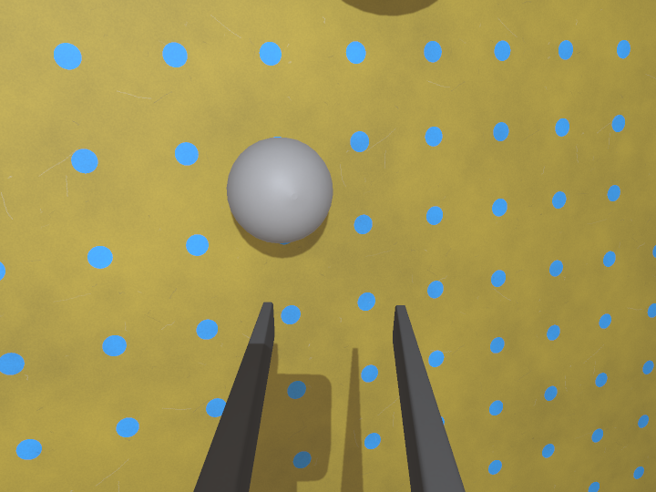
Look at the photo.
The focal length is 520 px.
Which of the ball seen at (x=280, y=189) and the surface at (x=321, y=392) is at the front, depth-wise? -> The ball seen at (x=280, y=189).
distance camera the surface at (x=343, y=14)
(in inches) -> 10.5 in.
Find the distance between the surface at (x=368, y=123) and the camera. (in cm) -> 28.1 cm.
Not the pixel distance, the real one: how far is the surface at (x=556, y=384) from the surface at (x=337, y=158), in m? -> 0.229 m.
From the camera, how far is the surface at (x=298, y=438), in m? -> 0.305 m.
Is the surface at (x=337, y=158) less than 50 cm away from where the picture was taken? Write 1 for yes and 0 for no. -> 1
